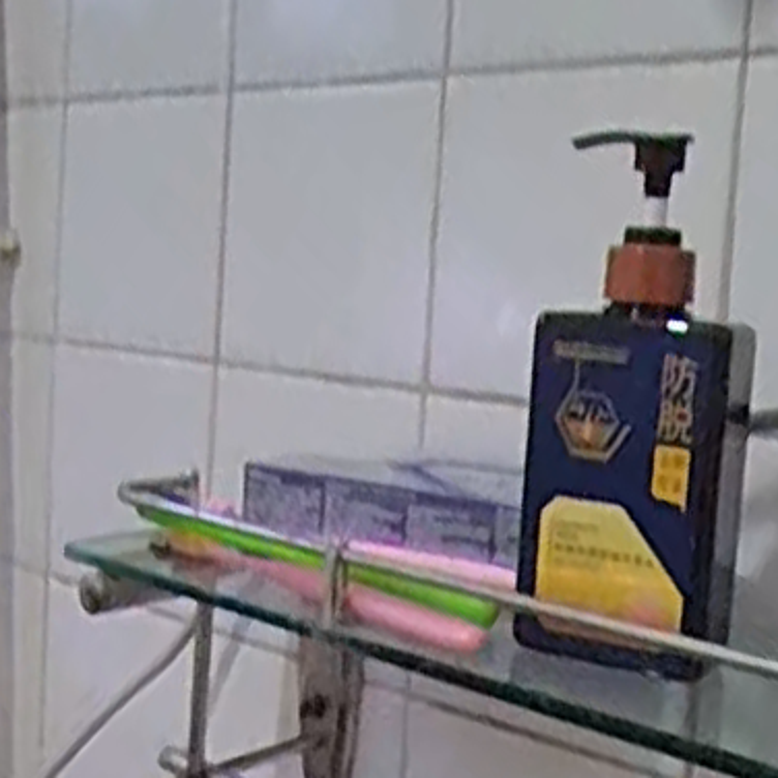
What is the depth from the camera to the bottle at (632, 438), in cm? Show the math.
Edges: (662, 134), (615, 669)
True size across the view ≈ 18.4 cm
Size in the image = √((662 - 615)² + (669 - 134)²) = 537 px
Focal length ≈ 1310 px
Depth = focal length × true size / size in the image = 1310 × 18.4 / 537 = 44.9 cm
